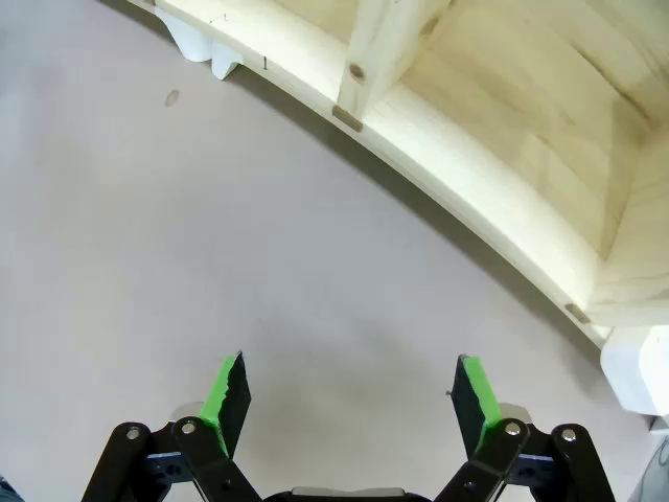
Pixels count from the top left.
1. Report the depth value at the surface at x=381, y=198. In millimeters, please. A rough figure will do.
272 mm
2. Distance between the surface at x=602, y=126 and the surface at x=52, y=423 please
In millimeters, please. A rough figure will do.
480 mm
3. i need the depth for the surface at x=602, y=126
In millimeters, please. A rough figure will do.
226 mm
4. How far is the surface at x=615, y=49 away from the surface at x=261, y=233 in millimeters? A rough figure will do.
305 mm
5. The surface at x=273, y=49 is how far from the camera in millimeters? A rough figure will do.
204 mm
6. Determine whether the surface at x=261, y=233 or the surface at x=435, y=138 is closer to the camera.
the surface at x=435, y=138
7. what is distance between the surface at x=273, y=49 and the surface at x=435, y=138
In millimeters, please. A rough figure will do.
111 mm
